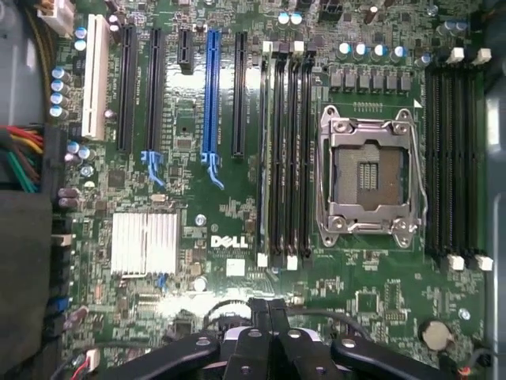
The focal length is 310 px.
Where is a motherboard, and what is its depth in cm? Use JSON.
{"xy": [266, 148], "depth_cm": 22.6}
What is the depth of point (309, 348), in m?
0.091
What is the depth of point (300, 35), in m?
0.233
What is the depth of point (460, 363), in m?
0.225
